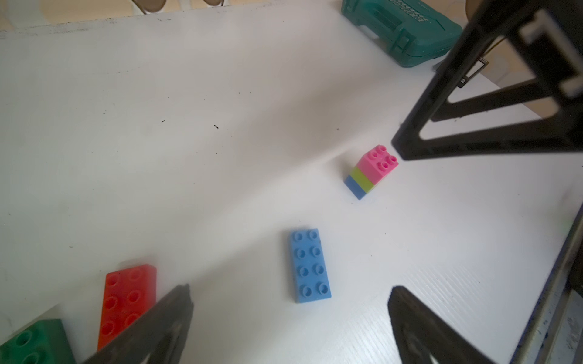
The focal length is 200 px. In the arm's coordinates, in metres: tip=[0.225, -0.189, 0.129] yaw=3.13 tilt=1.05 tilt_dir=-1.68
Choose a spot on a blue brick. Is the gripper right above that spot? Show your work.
Blue brick: at (310, 274)
Going straight down, the gripper lands at: (269, 309)
Error right in the picture ≈ 0.038 m
Error up in the picture ≈ 0.026 m
Picture right, in the arm's axes = (cos(yaw), sin(yaw)) = (cos(3.13), sin(3.13)) = (-1.000, 0.012)
Picture up, in the arm's axes = (-sin(yaw), cos(yaw)) = (-0.012, -1.000)
Move = error right · picture right + error up · picture up = 0.038 · (-1.000, 0.012) + 0.026 · (-0.012, -1.000) = (-0.038, -0.026) m
Target = tip + move = (0.225, -0.189) + (-0.038, -0.026) = (0.187, -0.215) m
Distance to move = √((-0.038)² + (-0.026)²) = 0.046 m
Lined up (within 0.02 m)? 0.046 ≥ 0.02, so no
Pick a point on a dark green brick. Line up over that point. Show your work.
Dark green brick: at (49, 335)
Going straight down, the gripper lands at: (269, 309)
Error right in the picture ≈ -0.164 m
Error up in the picture ≈ -0.017 m
Picture right, in the arm's axes = (cos(yaw), sin(yaw)) = (cos(3.13), sin(3.13)) = (-1.000, 0.012)
Picture up, in the arm's axes = (-sin(yaw), cos(yaw)) = (-0.012, -1.000)
Move = error right · picture right + error up · picture up = -0.164 · (-1.000, 0.012) + (-0.017) · (-0.012, -1.000) = (0.164, 0.015) m
Target = tip + move = (0.225, -0.189) + (0.164, 0.015) = (0.389, -0.174) m
Distance to move = √(0.164² + 0.015²) = 0.165 m
Lined up already (within 0.02 m)? 0.165 ≥ 0.02, so no
